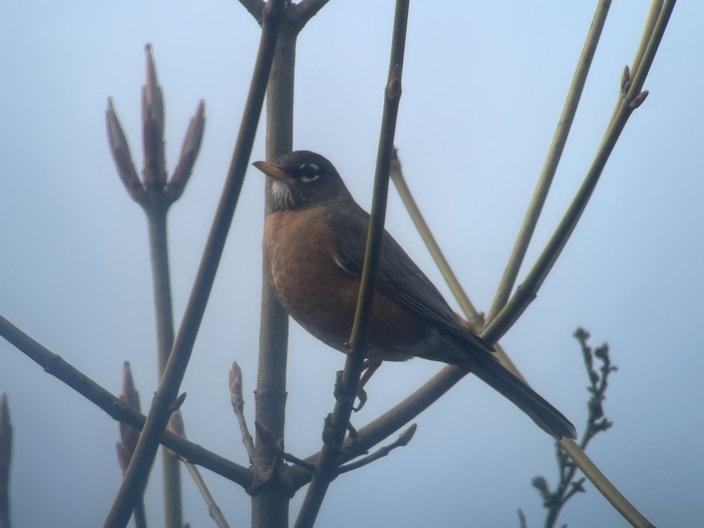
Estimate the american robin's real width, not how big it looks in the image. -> Around 6.6 cm.
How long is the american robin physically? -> Around 22.5 cm.
